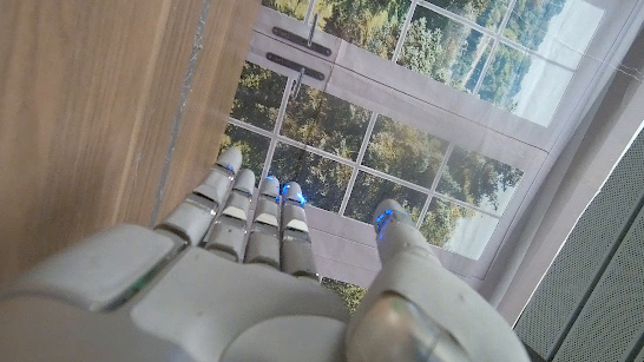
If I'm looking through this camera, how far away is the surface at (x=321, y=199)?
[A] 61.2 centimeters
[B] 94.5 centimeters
A
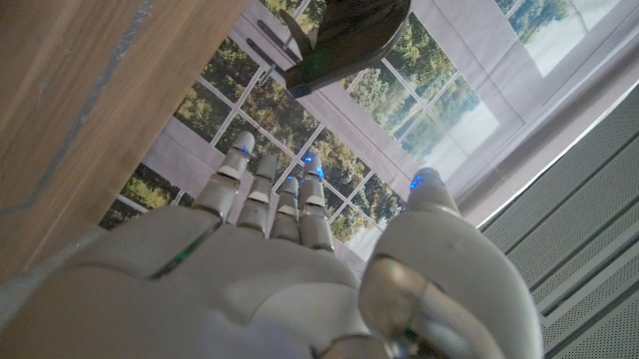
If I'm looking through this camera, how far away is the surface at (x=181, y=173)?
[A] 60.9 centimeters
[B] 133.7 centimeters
A
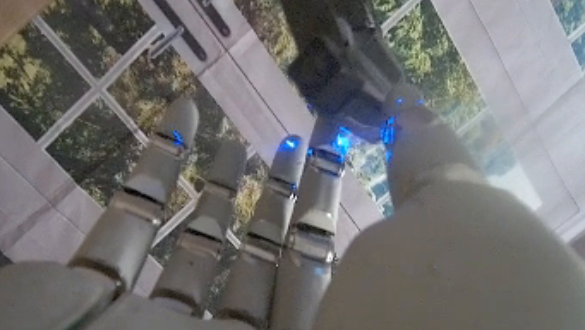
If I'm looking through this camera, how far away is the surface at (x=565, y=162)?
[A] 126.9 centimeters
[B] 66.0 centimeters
B
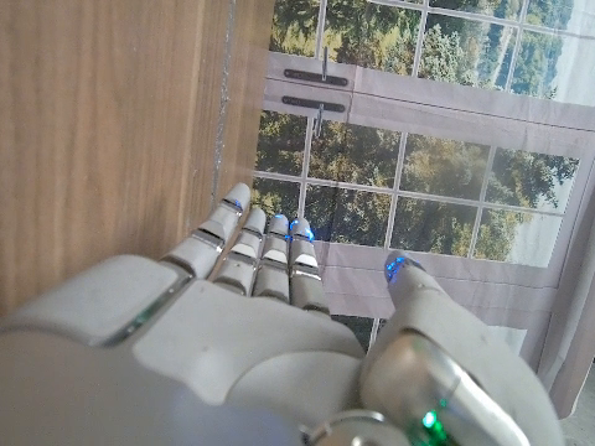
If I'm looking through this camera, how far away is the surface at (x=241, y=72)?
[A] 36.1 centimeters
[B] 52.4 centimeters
A
